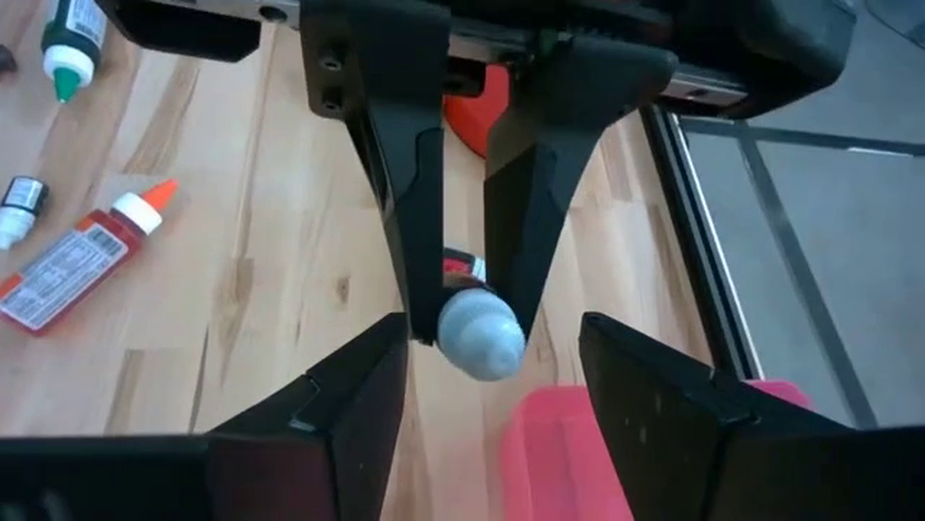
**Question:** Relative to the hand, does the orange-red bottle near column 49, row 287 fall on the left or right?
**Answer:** left

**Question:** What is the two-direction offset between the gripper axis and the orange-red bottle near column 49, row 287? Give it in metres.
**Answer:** 0.243 to the left, 0.052 down

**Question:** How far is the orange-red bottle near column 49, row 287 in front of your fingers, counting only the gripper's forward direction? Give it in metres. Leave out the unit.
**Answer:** 0.144

